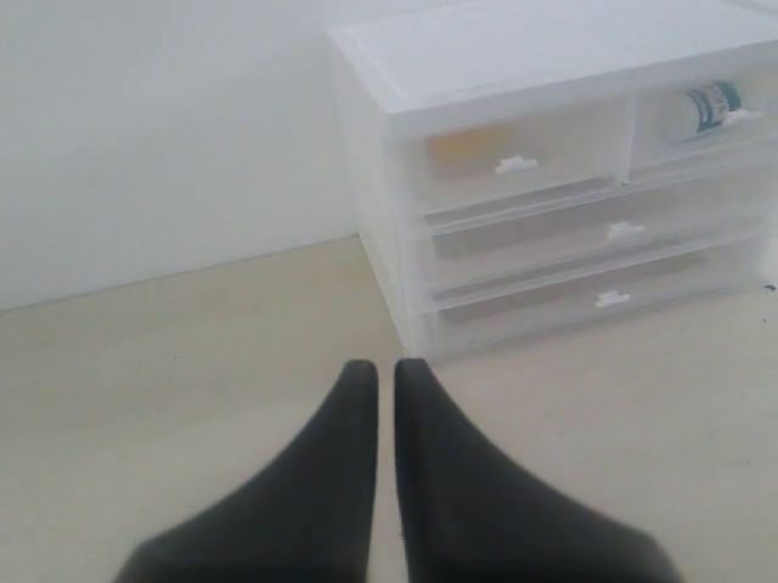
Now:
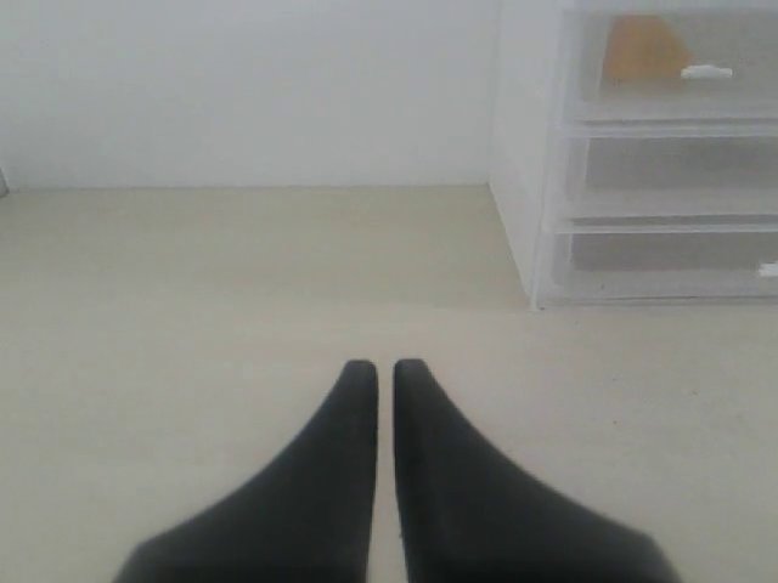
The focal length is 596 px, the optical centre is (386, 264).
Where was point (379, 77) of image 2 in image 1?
[231, 159]
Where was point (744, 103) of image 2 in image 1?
[553, 180]
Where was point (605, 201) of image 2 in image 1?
[457, 275]
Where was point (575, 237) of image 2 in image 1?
[438, 311]
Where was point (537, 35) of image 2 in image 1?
[367, 136]
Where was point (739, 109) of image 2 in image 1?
[550, 185]
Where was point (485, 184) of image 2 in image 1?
[356, 233]
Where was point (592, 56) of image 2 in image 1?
[416, 167]
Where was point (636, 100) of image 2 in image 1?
[462, 193]
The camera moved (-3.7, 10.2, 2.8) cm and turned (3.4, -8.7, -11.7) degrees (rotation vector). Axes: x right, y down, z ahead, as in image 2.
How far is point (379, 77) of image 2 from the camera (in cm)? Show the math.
Same point in image 1: (231, 159)
Lens distortion: small
Without the rotation = (231, 159) rotated by (-3.4, 8.7, 11.7) degrees = (345, 178)
Parallax in y = 178 - 77 = 101 px
Pixels from centre = 178 - 264 = -86 px
Depth = (focal length * move down - pixels from centre * move ahead) / parallax = (596 * 10.2 - (-86) * 2.8) / 101 = (6079.2 - (-240.8)) / 101 = 6320 / 101 = 62.6 cm
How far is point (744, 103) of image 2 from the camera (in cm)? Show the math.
Same point in image 1: (553, 180)
Lens distortion: small
Without the rotation = (553, 180) rotated by (-3.4, 8.7, 11.7) degrees = (665, 259)
Parallax in y = 259 - 103 = 156 px
Pixels from centre = 259 - 264 = -5 px
Depth = (focal length * move down - pixels from centre * move ahead) / parallax = (596 * 10.2 - (-5) * 2.8) / 156 = (6079.2 - (-14)) / 156 = 6093.2 / 156 = 39.1 cm
